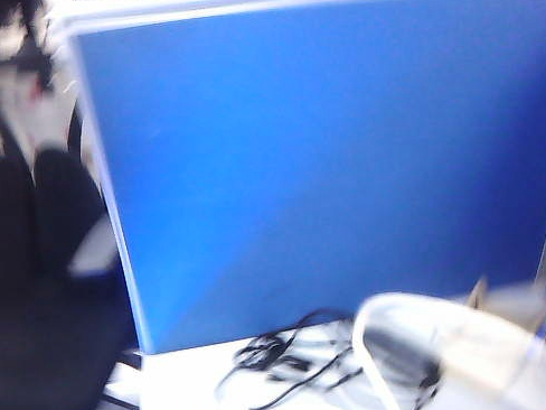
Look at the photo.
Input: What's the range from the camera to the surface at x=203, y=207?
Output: 61.3 cm.
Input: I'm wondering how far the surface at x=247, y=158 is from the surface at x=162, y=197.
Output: 11.0 cm.
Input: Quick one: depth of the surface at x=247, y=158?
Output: 59.5 cm.
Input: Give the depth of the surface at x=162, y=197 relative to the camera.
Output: 59.5 cm.
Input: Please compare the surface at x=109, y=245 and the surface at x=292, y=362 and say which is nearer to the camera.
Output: The surface at x=292, y=362.
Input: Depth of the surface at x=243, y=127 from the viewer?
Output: 57.6 cm.
